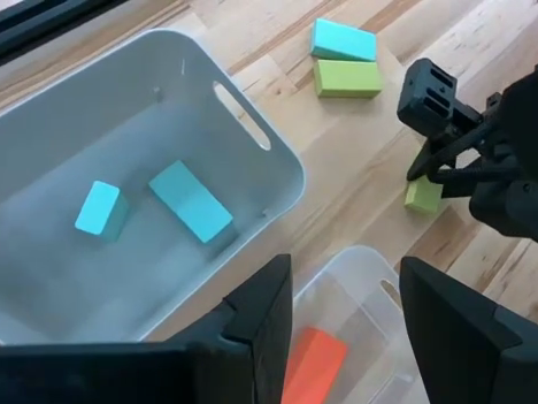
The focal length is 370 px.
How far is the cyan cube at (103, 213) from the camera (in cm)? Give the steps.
Physical size ≈ 3.0 cm
Edge pixels: (95, 234), (114, 186)
Apparent size = sqrt((114 - 95)^2 + (234 - 186)^2) = 52 px
Distance from the camera = focal length * physical size / apparent size = 370 * 3.0 / 52 = 21.3 cm
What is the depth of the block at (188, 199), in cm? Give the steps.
Physical size ≈ 6.1 cm
Edge pixels: (162, 171), (219, 232)
Apparent size = sqrt((219 - 162)^2 + (232 - 171)^2) = 83 px
Distance from the camera = focal length * physical size / apparent size = 370 * 6.1 / 83 = 27.2 cm
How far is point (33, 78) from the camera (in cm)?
27.1
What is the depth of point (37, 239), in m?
0.25
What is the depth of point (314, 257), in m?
0.32
